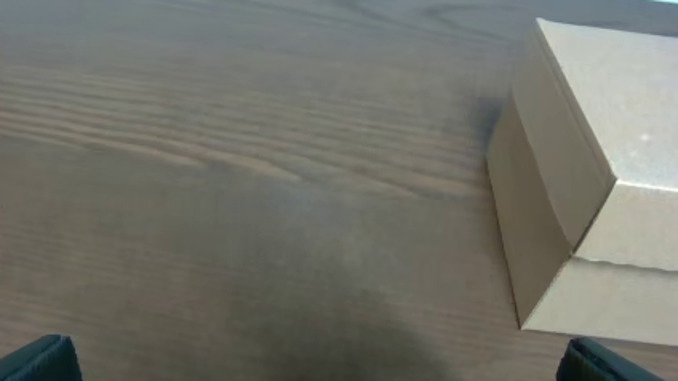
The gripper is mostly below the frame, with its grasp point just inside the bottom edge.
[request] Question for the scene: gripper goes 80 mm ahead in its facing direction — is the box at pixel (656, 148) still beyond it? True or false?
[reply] true
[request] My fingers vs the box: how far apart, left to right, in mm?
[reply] The left-right offset of the box with respect to the end effector is 134 mm to the right.
